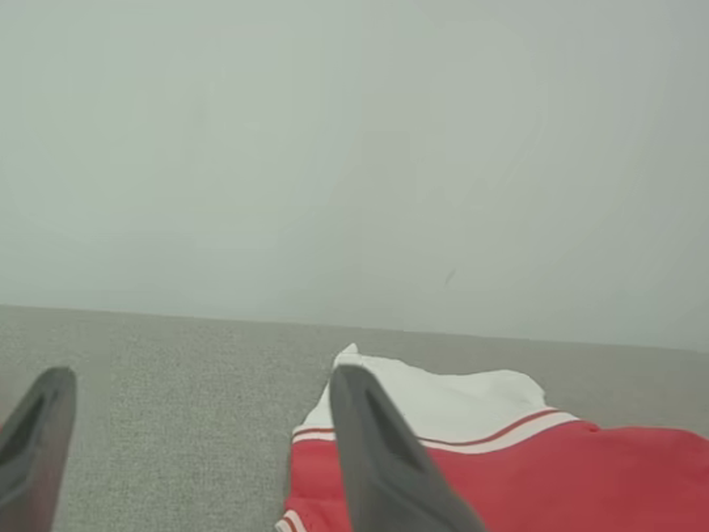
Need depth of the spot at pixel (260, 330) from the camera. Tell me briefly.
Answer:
Depth: 46.6 cm.
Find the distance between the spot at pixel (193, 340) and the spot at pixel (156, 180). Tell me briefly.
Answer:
Somewhere around 22.3 cm.
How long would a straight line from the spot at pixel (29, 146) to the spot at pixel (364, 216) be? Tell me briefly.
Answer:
Approximately 32.4 cm.
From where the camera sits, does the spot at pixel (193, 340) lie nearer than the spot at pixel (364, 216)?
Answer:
yes
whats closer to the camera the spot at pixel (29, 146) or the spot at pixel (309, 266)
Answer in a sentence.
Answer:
It looks like the spot at pixel (29, 146) is nearer.
